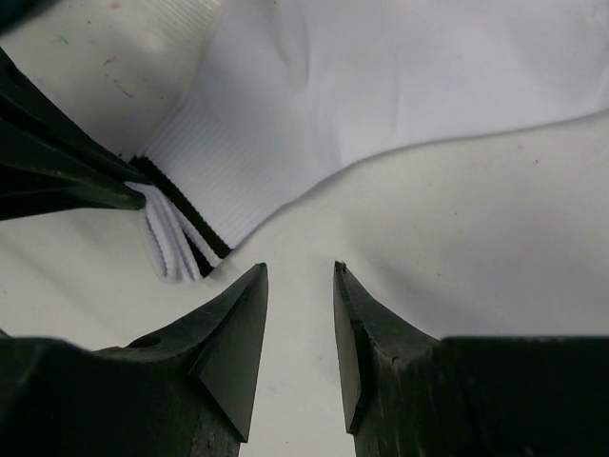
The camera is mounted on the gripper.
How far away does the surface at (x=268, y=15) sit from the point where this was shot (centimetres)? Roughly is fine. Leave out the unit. 18
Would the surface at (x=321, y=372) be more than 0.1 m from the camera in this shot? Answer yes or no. Yes
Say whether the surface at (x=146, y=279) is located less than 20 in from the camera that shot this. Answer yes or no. Yes
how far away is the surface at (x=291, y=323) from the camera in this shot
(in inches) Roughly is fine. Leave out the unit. 9
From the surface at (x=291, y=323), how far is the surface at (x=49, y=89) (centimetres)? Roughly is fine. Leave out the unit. 20
